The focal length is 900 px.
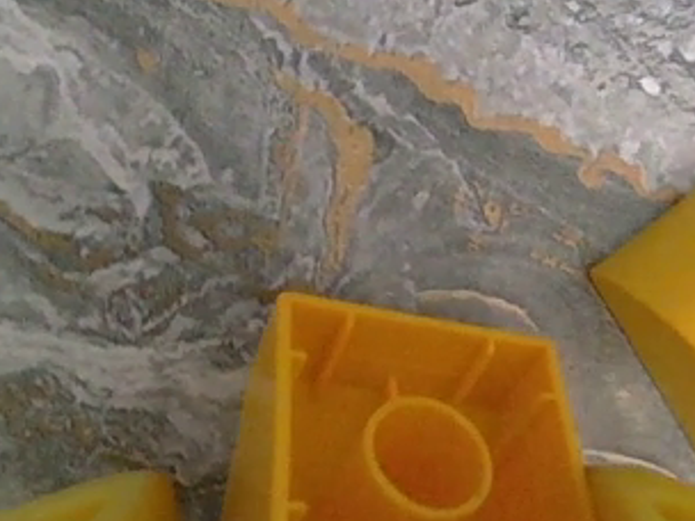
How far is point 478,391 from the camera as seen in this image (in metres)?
0.095

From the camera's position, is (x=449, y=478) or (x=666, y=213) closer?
(x=449, y=478)

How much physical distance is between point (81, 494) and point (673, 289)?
0.218ft

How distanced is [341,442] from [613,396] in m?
0.040

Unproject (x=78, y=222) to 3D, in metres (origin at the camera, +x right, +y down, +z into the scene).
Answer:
(-0.029, -0.004, 0.097)

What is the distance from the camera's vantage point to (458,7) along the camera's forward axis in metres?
0.104

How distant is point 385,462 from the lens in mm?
91

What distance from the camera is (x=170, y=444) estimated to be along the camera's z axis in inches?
3.97

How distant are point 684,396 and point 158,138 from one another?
6.9cm

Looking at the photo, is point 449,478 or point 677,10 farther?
point 677,10

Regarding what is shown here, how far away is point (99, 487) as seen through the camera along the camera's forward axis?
0.087 m

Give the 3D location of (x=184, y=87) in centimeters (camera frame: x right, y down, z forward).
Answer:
(-1.8, -1.9, 9.8)

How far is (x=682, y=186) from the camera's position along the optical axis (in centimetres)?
11.3

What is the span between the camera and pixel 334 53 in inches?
3.98

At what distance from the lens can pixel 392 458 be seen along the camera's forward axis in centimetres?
9.1

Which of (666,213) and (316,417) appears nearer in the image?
(316,417)

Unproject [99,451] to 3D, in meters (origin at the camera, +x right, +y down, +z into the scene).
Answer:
(-0.027, 0.020, 0.099)

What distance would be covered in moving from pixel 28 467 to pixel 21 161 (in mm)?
33

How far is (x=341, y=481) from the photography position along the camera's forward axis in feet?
0.283

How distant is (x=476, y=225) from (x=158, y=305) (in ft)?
0.124
